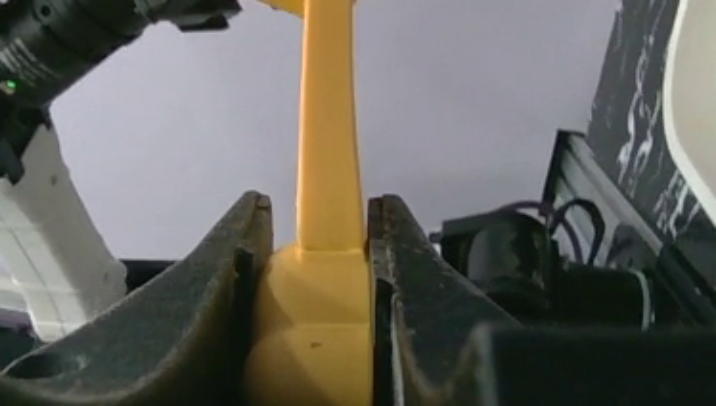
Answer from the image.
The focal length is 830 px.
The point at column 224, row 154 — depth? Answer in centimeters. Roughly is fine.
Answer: 87
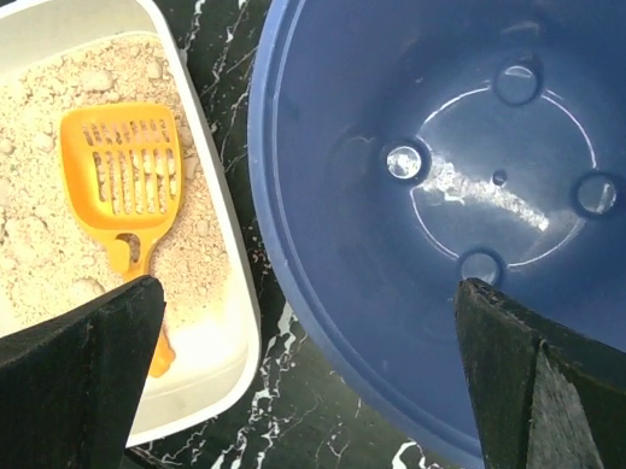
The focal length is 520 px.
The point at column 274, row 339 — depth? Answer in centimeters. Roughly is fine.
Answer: 47
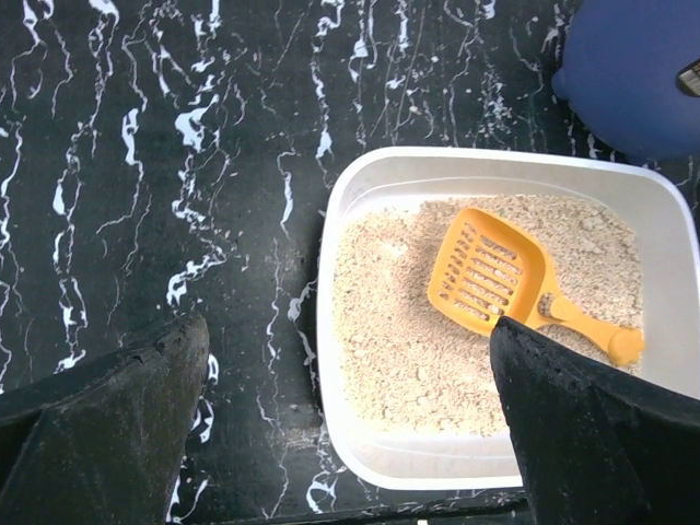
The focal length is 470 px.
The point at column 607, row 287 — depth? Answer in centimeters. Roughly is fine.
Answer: 48
